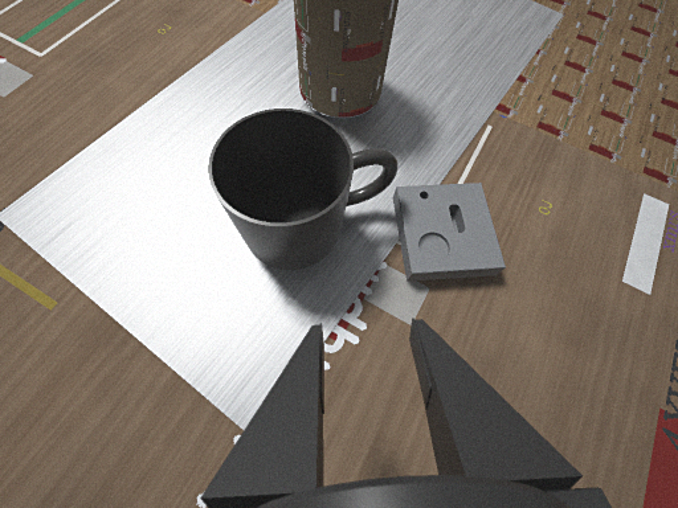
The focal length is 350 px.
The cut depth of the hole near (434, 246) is 4 millimetres.
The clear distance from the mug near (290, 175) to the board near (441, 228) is 14 millimetres.
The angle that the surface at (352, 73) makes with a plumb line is 0°.
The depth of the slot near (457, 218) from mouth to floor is 12 millimetres.
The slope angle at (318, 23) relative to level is 90°.
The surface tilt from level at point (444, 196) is 0°.
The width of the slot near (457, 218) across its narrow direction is 9 millimetres.
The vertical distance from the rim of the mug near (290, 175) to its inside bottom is 70 millimetres.
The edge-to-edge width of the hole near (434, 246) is 22 millimetres.
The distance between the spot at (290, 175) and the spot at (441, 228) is 118 millimetres.
